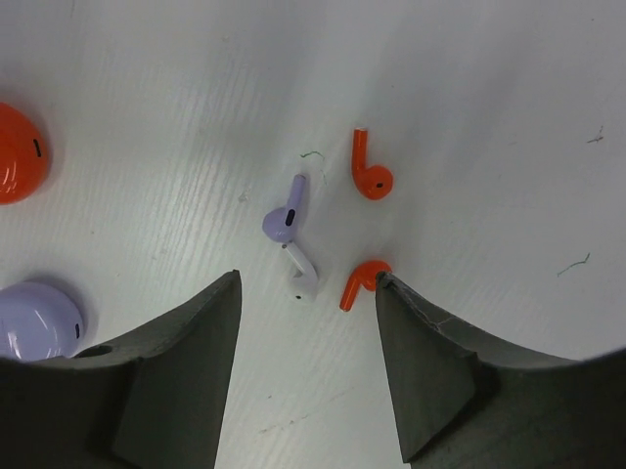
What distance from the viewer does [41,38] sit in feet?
0.558

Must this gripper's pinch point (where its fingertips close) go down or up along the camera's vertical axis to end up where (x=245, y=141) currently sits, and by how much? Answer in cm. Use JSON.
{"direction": "up", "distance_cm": 6.1}

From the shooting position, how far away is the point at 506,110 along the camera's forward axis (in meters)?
0.164

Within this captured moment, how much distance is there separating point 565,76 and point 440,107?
52 mm

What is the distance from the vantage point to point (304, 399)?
21.4 cm

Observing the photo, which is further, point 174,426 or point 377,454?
point 377,454

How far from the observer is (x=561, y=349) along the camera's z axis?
0.633 feet

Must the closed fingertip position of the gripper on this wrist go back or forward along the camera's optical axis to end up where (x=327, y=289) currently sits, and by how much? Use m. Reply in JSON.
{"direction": "forward", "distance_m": 0.044}

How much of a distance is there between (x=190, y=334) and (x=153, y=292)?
130 millimetres

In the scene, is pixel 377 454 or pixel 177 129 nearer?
pixel 177 129

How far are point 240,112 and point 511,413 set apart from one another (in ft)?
0.512

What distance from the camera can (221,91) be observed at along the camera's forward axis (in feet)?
0.560

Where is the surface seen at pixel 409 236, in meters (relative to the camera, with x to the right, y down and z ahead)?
(0.046, 0.001, 0.183)

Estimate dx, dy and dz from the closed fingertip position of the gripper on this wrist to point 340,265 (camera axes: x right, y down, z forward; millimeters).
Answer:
(16, -2, 40)

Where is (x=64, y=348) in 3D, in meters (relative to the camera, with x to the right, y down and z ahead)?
(-0.130, 0.059, 0.198)

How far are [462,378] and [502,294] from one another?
14.0 cm

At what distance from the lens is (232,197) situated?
0.604 feet

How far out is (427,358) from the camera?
8.4 cm

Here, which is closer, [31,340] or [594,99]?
[594,99]

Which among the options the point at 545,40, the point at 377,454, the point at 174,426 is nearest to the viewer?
the point at 174,426

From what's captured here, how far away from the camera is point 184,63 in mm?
168

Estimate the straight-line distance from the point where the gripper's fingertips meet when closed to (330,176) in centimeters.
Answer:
5.3

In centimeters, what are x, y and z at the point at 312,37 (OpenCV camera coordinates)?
(0.0, -8.4, 16.2)

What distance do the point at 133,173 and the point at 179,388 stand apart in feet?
0.447

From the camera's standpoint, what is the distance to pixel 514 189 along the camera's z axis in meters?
0.173

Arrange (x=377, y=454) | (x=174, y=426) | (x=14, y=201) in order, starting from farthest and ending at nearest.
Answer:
(x=377, y=454)
(x=14, y=201)
(x=174, y=426)

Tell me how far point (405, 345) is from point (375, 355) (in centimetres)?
10.6
